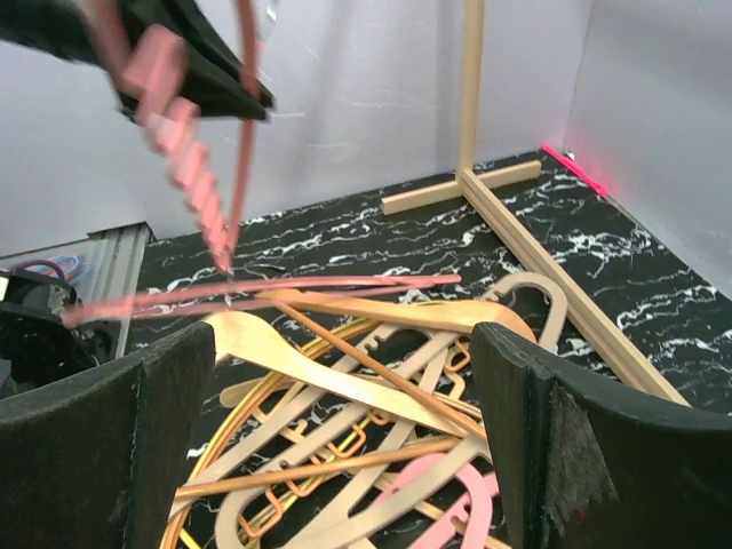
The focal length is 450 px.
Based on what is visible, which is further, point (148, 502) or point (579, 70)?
point (579, 70)

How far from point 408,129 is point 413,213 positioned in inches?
5.58

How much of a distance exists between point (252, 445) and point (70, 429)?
0.353 metres

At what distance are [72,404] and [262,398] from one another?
1.273 feet

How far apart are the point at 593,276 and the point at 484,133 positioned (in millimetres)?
324

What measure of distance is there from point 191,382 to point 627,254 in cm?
61.4

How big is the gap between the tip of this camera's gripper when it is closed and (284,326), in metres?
0.418

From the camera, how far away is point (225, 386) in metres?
0.501

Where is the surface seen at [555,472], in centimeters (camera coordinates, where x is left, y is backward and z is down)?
(-3.8, -9.0, 3.9)

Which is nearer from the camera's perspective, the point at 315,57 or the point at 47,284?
the point at 47,284

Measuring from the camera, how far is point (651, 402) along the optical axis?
79 millimetres

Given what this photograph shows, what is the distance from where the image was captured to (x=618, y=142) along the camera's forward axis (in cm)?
67.5

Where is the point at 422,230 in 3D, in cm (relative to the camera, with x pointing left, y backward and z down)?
(-8.3, -66.8, -7.2)

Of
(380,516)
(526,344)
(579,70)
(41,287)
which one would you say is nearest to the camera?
(526,344)

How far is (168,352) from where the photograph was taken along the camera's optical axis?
11.2 centimetres

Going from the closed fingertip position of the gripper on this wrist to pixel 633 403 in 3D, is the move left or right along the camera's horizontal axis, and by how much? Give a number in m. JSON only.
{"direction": "right", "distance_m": 0.055}

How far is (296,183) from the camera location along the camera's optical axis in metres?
0.746

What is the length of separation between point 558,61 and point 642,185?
240 millimetres

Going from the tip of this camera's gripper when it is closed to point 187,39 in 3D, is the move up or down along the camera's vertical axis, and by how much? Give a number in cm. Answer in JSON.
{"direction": "up", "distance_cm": 18.0}

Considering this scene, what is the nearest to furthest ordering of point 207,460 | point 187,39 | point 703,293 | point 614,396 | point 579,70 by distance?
point 614,396, point 187,39, point 207,460, point 703,293, point 579,70

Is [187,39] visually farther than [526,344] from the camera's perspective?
Yes

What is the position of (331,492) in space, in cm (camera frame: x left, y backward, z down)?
(3.1, -38.9, 18.6)

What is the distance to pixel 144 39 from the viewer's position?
0.273 metres

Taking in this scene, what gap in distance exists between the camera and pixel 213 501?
0.390 meters

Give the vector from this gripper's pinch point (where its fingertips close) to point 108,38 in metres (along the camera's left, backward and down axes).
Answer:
(0.147, -0.118, -0.161)

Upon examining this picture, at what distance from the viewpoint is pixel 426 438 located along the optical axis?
15.82 inches

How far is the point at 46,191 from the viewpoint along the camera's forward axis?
26.43 inches
